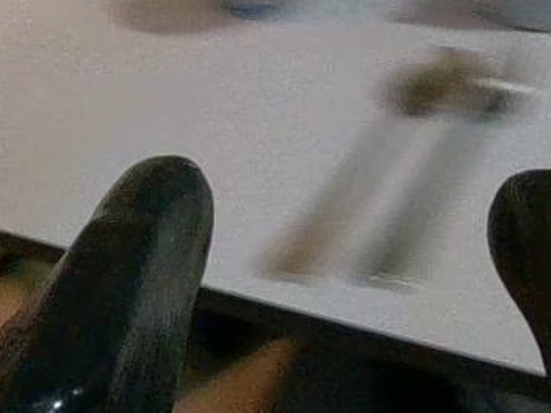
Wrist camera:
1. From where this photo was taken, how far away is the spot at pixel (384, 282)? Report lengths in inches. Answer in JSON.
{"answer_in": 9.7}
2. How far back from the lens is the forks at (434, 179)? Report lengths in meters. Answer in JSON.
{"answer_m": 0.285}
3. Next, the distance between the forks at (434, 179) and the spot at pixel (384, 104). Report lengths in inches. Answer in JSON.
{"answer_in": 2.7}
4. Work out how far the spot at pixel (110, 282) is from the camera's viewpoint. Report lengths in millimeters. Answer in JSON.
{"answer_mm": 67}
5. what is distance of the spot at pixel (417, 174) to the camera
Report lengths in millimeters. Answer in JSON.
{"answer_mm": 290}
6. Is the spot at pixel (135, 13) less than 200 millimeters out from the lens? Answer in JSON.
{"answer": false}
